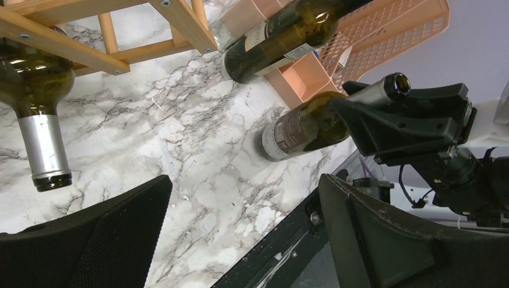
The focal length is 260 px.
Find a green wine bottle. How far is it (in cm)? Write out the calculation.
Location: (310, 128)
Edge pixels: (319, 93), (346, 136)
Size in pixels = √((346 − 319)² + (136 − 93)²) = 51 px
Physical size ≈ 6.8 cm
Depth = focal length × physical size ÷ size in pixels = 260 × 6.8 ÷ 51 = 34.7 cm
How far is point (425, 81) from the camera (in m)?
0.675
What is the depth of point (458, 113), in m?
0.251
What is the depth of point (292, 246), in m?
0.546
